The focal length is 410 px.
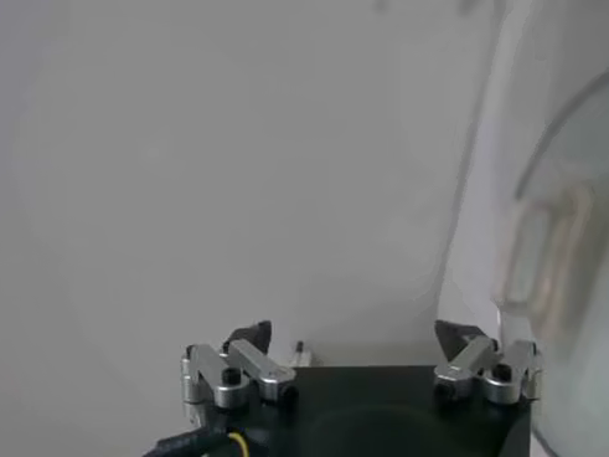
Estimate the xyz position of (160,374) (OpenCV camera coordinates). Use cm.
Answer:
(-26.5, 27.0, 76.8)

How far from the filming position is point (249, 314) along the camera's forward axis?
0.717m

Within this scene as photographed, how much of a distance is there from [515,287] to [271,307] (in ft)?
1.366

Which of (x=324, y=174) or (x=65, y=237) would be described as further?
(x=65, y=237)

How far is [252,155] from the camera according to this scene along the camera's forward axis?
64.6cm

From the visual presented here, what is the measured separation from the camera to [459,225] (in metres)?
0.606

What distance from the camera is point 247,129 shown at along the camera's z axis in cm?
63.7

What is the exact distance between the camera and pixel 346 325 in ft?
2.303

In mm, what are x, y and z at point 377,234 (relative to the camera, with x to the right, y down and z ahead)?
(119, 9, 656)

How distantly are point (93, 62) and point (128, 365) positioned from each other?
0.521 metres

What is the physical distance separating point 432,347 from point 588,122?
1.562 ft

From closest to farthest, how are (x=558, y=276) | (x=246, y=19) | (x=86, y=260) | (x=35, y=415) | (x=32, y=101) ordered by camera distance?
(x=558, y=276) < (x=246, y=19) < (x=32, y=101) < (x=86, y=260) < (x=35, y=415)

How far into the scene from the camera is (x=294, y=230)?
66.9 centimetres

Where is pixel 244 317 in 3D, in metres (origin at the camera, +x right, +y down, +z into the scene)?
(-0.102, 0.155, 0.719)

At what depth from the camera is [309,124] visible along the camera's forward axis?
62.5 cm

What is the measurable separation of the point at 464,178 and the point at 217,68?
406 millimetres

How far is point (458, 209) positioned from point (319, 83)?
28.5cm

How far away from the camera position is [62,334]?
76.8 centimetres

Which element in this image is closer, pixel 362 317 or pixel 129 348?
pixel 362 317

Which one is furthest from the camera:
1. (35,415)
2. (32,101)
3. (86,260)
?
(35,415)

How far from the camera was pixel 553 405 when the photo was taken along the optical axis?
0.316 meters

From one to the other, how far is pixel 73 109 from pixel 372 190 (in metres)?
0.483

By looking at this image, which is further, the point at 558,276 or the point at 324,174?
the point at 324,174
